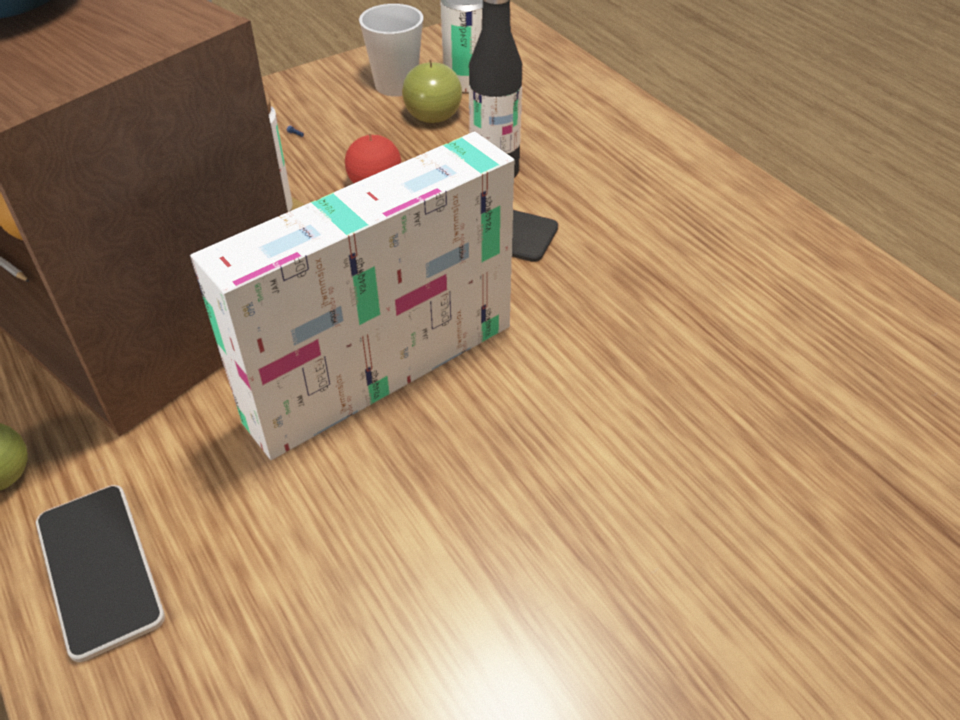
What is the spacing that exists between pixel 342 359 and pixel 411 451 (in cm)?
10.3

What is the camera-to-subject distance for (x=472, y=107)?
1027 millimetres

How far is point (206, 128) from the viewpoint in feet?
2.381

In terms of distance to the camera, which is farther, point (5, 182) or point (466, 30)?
point (466, 30)

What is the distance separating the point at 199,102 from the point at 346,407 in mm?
287

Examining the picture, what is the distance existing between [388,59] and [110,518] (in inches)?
27.50

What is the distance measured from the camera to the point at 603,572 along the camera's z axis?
0.722 metres

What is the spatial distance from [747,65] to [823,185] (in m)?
0.564

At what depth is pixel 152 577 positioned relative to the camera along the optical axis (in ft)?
2.357

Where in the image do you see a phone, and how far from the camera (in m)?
(98,573), 0.714 m

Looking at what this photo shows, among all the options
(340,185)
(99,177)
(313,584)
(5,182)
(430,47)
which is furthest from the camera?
(430,47)

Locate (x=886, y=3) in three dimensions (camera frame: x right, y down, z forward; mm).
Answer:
(1237, -1085, 2758)

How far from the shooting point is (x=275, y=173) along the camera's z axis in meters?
0.807

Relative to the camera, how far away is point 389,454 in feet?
2.640

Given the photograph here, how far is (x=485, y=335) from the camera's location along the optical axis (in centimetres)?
89.6

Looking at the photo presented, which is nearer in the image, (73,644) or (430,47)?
(73,644)

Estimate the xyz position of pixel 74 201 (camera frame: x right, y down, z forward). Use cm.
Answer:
(-29.8, -11.7, 66.7)

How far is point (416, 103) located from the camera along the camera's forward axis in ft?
3.723
